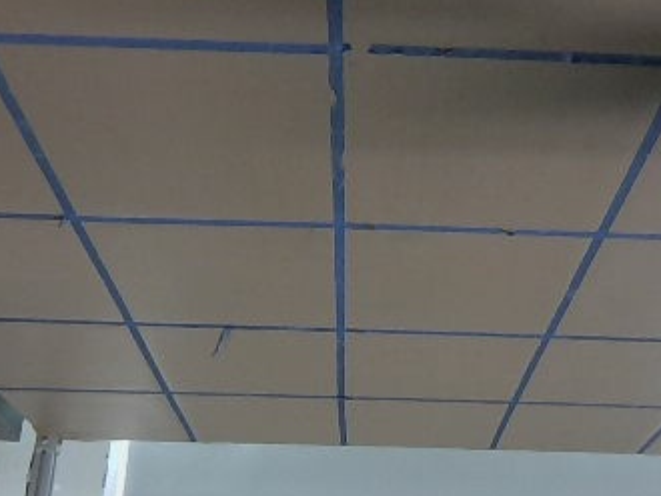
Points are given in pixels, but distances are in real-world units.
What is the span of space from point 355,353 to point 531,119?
494 millimetres

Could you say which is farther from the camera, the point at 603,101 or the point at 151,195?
the point at 151,195

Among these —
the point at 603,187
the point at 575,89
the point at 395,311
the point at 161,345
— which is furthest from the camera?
the point at 161,345

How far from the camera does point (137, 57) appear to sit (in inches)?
25.95

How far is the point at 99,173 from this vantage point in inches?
31.13

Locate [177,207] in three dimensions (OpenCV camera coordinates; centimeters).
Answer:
(-13.4, -3.5, 83.5)

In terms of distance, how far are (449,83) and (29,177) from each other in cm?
36.7

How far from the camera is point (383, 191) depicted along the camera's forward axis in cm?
79.7

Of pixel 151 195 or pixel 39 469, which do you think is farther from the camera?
pixel 39 469

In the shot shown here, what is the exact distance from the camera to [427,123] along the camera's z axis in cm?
71.0

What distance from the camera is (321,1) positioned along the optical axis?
603 mm

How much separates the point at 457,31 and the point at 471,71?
0.041 metres

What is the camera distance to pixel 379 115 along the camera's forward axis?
0.703 meters

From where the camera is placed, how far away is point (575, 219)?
823 mm

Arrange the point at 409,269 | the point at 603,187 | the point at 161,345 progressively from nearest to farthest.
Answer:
the point at 603,187 → the point at 409,269 → the point at 161,345

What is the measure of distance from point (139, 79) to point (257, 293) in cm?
35.1

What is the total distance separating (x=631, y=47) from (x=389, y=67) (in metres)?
0.163

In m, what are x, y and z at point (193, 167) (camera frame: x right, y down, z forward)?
(-0.112, -0.066, 0.778)

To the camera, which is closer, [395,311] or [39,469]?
[395,311]

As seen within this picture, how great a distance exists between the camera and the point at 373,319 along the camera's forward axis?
1.037 m

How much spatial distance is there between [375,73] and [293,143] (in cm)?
10.7

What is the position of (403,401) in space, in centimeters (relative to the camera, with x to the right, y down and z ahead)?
(10.1, 21.2, 127.5)

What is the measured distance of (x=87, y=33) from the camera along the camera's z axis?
0.641 metres
